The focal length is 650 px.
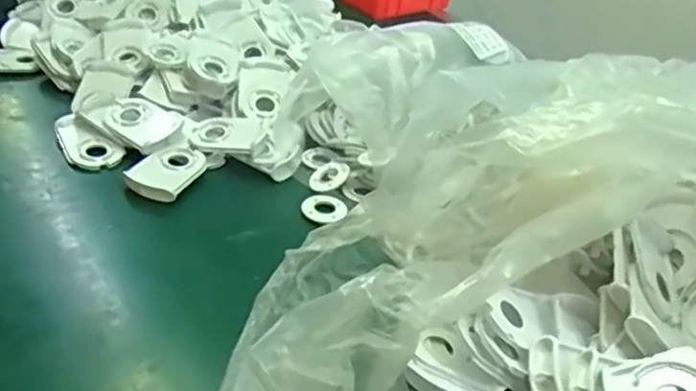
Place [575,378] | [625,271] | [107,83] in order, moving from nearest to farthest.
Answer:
[575,378], [625,271], [107,83]

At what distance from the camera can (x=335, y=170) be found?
69.8cm

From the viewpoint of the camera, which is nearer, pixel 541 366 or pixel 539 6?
pixel 541 366

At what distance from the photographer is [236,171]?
70.9 centimetres

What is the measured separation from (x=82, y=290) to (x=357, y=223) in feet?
0.753

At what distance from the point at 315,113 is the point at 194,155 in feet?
0.499

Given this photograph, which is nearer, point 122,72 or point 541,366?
point 541,366

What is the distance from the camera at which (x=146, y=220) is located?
619 millimetres

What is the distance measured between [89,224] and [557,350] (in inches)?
16.30

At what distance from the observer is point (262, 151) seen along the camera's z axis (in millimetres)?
696

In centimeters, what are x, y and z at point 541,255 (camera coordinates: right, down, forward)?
(13.5, 4.2, 45.7)

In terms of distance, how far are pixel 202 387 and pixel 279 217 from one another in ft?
0.729

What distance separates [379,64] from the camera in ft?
2.308

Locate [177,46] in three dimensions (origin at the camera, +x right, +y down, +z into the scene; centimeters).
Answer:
(-20.8, -18.2, 79.7)

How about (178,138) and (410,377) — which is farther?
(178,138)

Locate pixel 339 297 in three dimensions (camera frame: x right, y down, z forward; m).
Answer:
(-0.006, 0.071, 0.455)

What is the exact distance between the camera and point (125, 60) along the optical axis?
800mm

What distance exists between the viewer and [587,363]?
445mm

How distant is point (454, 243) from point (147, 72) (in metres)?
0.448

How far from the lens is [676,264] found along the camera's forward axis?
53.0 centimetres

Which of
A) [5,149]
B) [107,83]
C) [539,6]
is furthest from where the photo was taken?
[539,6]

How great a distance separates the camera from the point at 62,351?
0.465m

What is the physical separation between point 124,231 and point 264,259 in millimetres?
132
